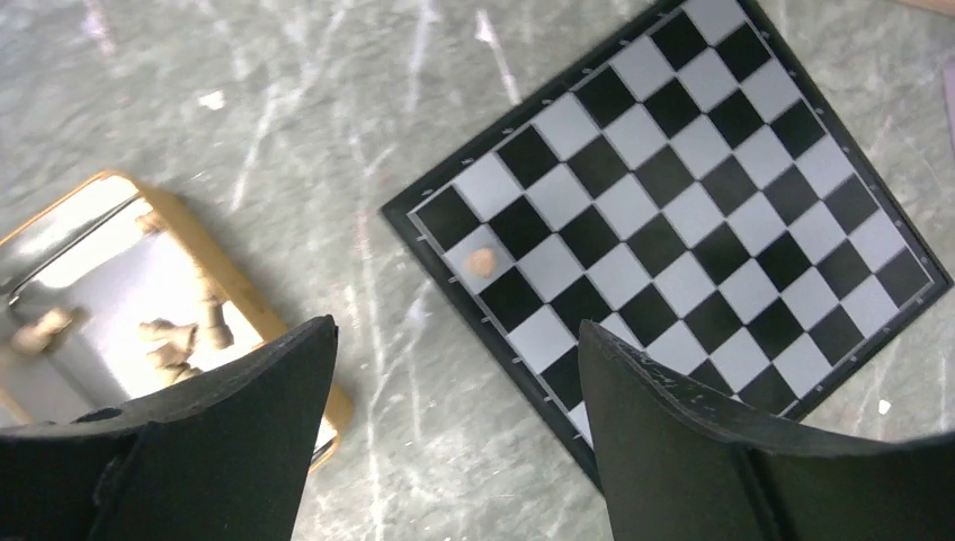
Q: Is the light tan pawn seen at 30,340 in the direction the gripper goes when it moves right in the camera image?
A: no
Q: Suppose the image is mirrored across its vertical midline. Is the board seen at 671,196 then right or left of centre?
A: left
